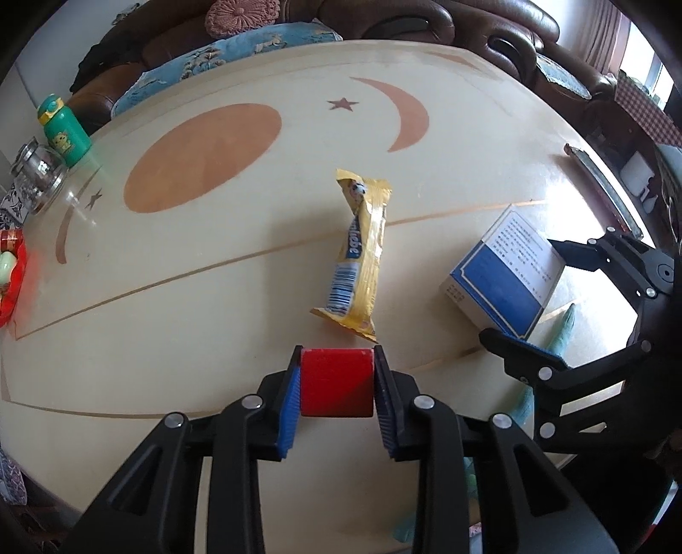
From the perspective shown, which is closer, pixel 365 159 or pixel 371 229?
pixel 371 229

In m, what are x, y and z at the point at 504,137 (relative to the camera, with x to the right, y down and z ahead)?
(0.202, -0.184, 0.233)

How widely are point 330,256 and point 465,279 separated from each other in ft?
0.286

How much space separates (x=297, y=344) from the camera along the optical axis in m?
0.150

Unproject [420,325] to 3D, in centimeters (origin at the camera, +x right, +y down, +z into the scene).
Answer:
(5.0, 2.3, 15.2)

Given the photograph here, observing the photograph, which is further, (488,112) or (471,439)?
(488,112)

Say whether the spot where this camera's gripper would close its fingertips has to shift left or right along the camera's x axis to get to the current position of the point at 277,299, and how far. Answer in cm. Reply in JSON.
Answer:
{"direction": "left", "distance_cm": 3.8}

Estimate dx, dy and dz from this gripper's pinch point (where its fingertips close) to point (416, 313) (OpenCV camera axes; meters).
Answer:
(0.048, -0.019, 0.024)

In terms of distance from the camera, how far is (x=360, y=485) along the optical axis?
116 millimetres

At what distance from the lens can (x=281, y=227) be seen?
184 millimetres

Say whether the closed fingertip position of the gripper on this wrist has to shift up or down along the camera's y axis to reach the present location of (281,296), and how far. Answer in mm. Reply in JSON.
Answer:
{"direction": "up", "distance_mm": 29}

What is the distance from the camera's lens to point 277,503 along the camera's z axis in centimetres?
11.1

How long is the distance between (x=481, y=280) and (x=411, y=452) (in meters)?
0.102

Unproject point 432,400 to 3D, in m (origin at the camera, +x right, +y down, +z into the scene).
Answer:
(0.031, 0.038, 0.077)

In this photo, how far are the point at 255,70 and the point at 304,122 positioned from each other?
0.849ft

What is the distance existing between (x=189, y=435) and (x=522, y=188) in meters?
0.302

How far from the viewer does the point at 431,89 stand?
27.8 centimetres

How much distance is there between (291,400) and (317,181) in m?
0.172

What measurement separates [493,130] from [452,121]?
58 millimetres

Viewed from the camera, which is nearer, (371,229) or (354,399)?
(354,399)

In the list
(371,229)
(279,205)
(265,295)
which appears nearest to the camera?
(371,229)

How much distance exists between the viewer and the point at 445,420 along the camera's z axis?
2.66 inches

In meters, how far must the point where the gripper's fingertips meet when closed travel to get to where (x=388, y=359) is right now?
0.033

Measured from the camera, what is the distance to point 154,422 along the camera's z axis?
0.129 meters

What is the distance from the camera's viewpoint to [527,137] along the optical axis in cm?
23.7

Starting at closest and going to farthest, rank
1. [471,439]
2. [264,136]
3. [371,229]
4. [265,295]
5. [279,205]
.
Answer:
[471,439], [371,229], [265,295], [279,205], [264,136]

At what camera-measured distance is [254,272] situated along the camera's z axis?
170mm
